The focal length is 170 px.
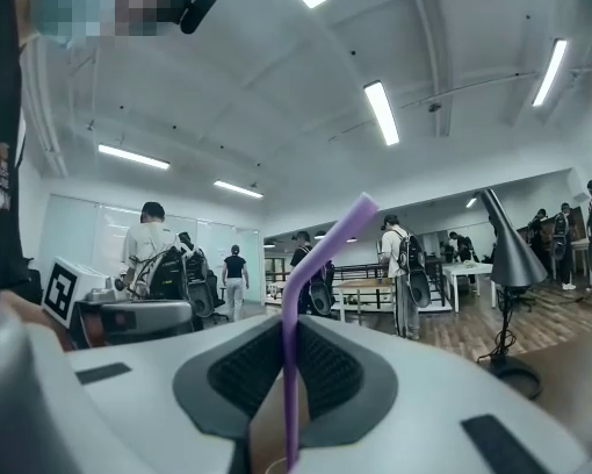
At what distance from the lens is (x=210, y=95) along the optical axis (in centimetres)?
216.3

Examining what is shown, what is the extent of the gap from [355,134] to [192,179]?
4.05 meters

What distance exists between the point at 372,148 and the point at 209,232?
4418 mm

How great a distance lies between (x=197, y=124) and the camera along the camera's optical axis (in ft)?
8.83

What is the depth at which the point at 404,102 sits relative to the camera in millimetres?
2262

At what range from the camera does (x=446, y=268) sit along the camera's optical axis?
2748 millimetres

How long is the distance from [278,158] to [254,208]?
1.97 metres

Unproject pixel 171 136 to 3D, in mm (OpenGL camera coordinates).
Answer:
(-2439, 1957, -2705)

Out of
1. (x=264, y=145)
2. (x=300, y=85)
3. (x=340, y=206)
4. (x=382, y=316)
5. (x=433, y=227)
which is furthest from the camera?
(x=433, y=227)

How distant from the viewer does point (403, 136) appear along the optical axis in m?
3.05

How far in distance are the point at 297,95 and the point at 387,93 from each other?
1.46 metres

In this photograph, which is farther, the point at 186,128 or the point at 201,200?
the point at 201,200

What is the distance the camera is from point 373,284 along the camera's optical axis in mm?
2641

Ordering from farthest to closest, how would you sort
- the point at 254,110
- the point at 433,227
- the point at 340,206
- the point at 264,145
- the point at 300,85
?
the point at 433,227
the point at 340,206
the point at 264,145
the point at 254,110
the point at 300,85

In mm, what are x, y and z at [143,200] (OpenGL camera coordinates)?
(-3371, 797, -3100)

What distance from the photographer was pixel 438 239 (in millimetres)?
4948

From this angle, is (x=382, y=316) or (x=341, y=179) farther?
(x=341, y=179)

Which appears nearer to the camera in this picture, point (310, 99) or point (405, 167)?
point (310, 99)

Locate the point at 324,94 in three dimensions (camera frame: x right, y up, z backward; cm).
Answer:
(46.1, 229.0, -233.8)

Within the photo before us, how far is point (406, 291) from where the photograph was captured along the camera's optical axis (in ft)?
6.29

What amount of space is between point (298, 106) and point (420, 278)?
3.19 m

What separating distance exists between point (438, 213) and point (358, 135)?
4008 mm

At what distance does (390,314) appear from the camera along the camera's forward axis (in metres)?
3.02
